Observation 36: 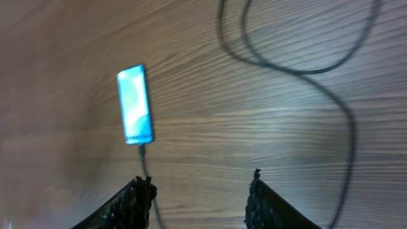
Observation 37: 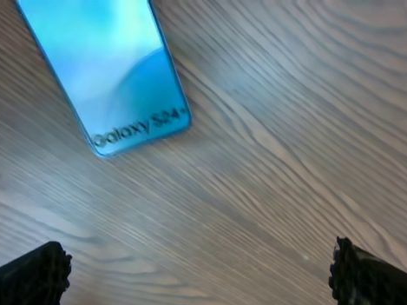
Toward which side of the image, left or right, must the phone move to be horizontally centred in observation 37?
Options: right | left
right
